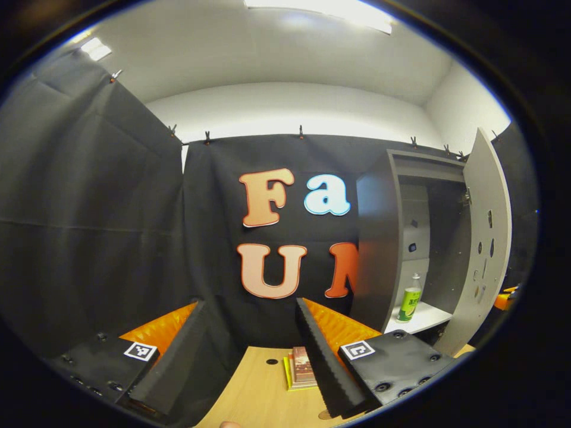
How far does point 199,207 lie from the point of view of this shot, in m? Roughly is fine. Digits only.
0.96

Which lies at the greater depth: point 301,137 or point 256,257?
point 301,137

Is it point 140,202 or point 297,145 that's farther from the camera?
point 297,145

